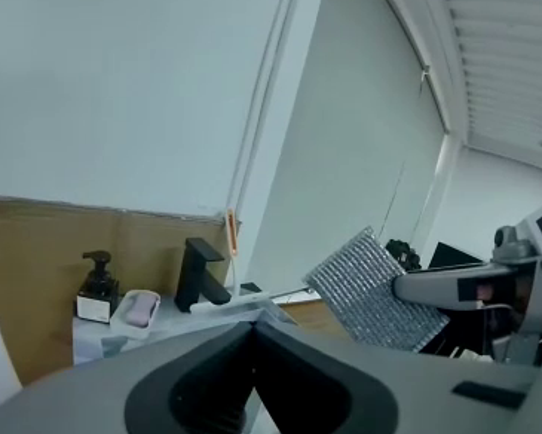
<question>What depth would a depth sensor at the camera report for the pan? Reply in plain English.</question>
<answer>I can't see the pan here.</answer>
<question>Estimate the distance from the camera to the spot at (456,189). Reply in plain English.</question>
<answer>Maybe 337.7 cm.</answer>
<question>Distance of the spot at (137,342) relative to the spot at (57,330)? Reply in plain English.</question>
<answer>It comes to 24.0 cm.</answer>
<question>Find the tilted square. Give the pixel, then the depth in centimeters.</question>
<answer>(371,289), 21.1 cm</answer>
